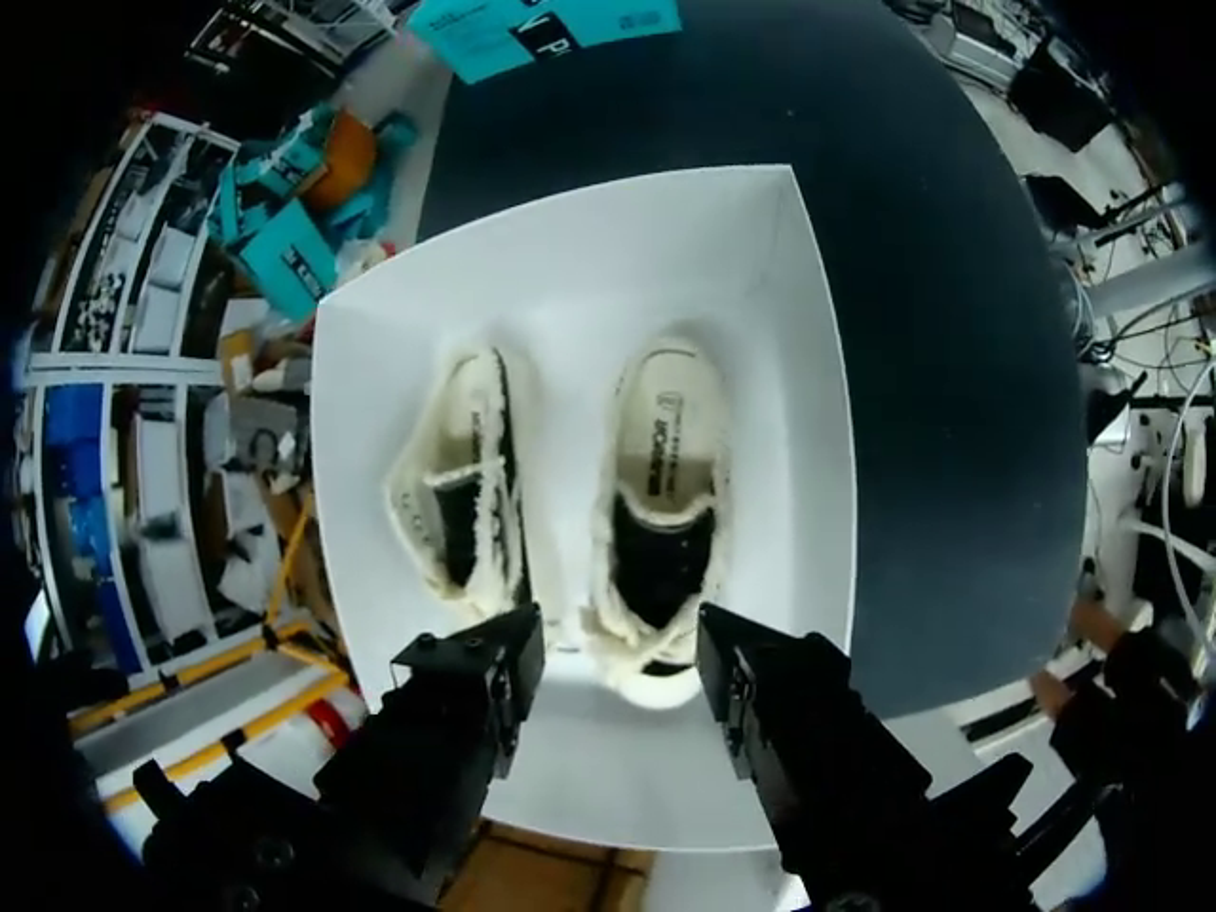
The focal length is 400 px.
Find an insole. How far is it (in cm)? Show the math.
Position in the image: (673, 409)
Edge pixels: (621, 424), (719, 437)
Span in pixels = √((719 − 621)² + (437 − 424)²) = 99 px
Physical span ≈ 6.6 cm
Distance from the camera = focal length × physical span ÷ span in pixels = 400 × 6.6 ÷ 99 = 26.7 cm
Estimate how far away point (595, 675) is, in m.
0.316
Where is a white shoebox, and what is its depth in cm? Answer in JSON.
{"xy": [567, 280], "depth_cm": 25.6}
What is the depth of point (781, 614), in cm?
27.7
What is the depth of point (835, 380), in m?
0.145
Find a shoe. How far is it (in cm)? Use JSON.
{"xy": [665, 485], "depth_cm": 27.1}
